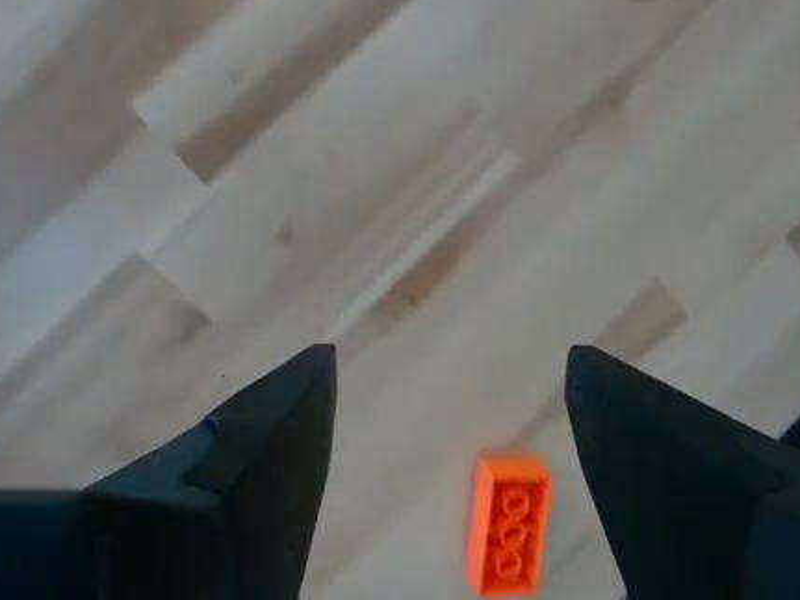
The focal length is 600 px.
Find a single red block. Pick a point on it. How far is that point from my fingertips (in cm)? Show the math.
Where the fingertips would meet: pixel (462, 377), depth ≈ 11.0 cm
Single red block: pixel (509, 524), depth ≈ 29.0 cm
Ahead = object depth − fingertip depth = 29.0 − 11.0 = 18.0 cm
Right of the fingertips ≈ 4.0 cm
Down from the fingertips ≈ 10.3 cm
Distance = √(ahead² + right² + down²) = √(18.0² + 4.0² + 10.3²) = 21.1 cm
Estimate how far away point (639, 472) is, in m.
0.082
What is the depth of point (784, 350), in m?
0.332
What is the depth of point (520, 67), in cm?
27.1
